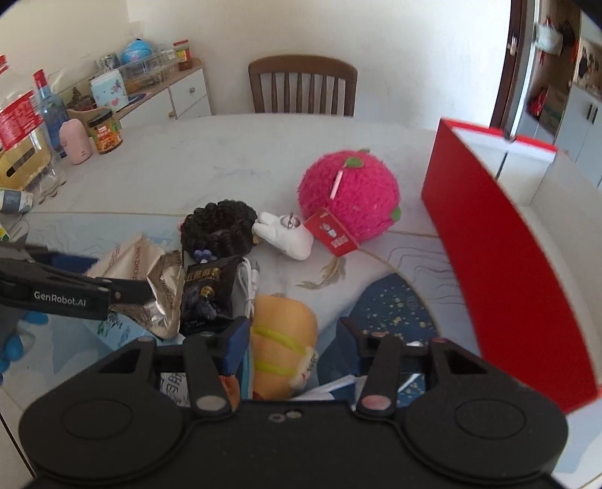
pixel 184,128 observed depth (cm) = 49.3
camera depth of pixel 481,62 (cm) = 74.2
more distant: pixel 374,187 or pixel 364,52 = pixel 364,52
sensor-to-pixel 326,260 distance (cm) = 26.2
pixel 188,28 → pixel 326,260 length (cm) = 122.0
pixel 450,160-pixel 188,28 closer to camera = pixel 450,160
